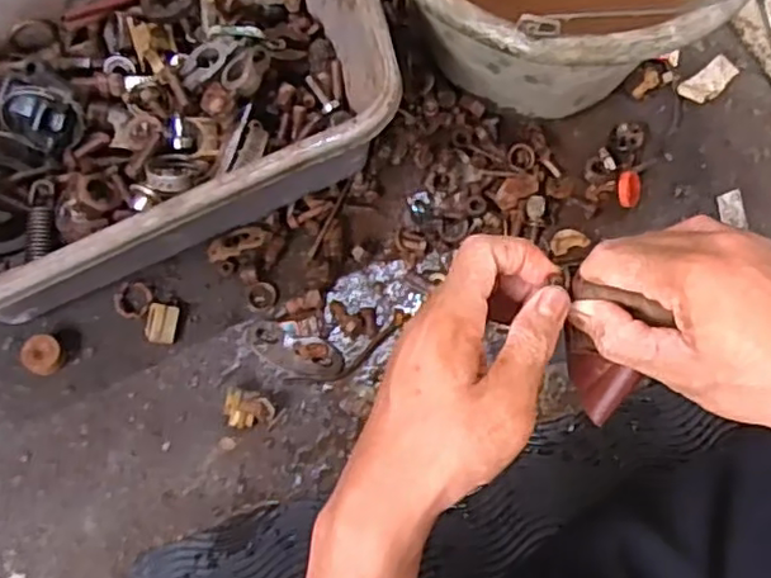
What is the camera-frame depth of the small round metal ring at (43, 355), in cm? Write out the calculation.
Edges: (19, 354), (63, 354)
True span across the view ≈ 3.0 cm
Span in pixels = 63 − 19 = 44 px
Focal length ≈ 760 px
Distance from the camera = focal length × true span ÷ span in pixels = 760 × 3.0 ÷ 44 = 51.8 cm
